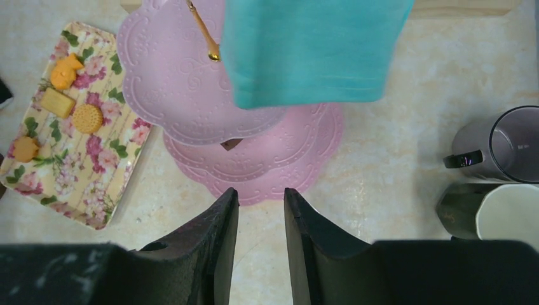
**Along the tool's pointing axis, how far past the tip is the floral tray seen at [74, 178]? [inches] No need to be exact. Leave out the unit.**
7

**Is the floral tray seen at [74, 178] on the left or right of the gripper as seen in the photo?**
left

